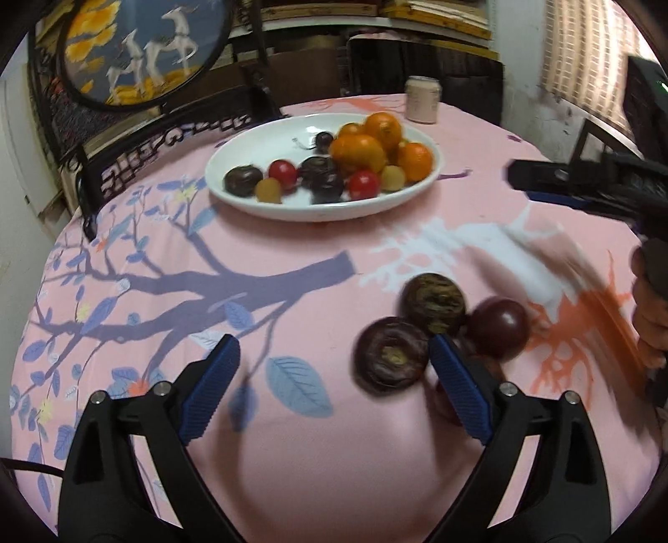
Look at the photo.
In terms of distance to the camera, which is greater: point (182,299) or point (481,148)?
Point (481,148).
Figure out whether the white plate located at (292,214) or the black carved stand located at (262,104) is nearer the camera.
The white plate.
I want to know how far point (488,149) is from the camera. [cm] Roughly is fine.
32 centimeters.
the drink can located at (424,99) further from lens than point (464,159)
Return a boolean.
True
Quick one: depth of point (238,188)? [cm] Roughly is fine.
22 centimeters.
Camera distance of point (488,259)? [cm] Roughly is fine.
18 centimeters.
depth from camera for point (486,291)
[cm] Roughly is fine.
16 centimeters.
